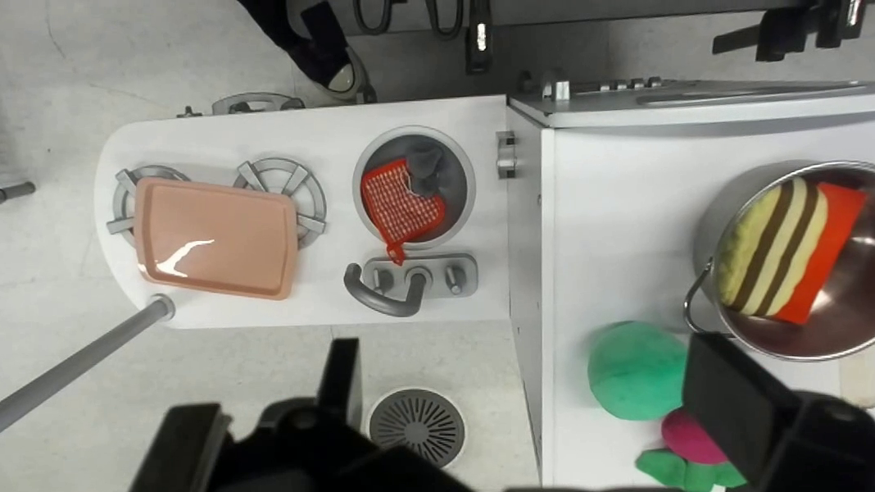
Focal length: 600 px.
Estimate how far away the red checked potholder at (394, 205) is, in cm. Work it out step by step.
Actual span ≈ 11.2 cm
Edges: (364, 174), (421, 234)
Apparent span = √((421 − 364)² + (234 − 174)²) = 83 px
Distance from the camera = focal length × actual span ÷ apparent span = 600 × 11.2 ÷ 83 = 81.0 cm
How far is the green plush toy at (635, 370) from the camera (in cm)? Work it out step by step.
Actual span ≈ 7.0 cm
Edges: (630, 419), (641, 322)
Apparent span = √((641 − 630)² + (419 − 322)²) = 98 px
Distance from the camera = focal length × actual span ÷ apparent span = 600 × 7.0 ÷ 98 = 42.9 cm
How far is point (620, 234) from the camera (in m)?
0.418
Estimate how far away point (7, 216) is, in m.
1.374
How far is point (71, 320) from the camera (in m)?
1.452
